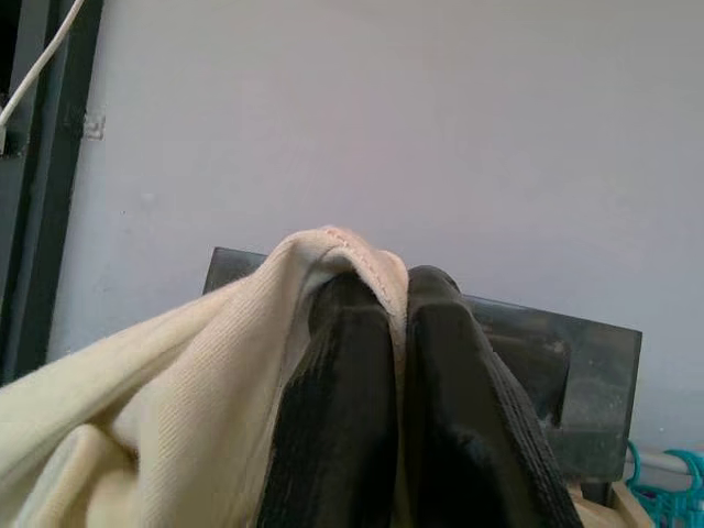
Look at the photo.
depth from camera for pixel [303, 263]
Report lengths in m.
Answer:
0.088m
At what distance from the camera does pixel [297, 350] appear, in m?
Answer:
0.087m
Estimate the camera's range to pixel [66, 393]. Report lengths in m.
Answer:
0.083m
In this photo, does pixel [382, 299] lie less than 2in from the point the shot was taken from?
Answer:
No
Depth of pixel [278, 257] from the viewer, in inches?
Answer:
3.4in
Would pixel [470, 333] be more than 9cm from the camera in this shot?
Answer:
No
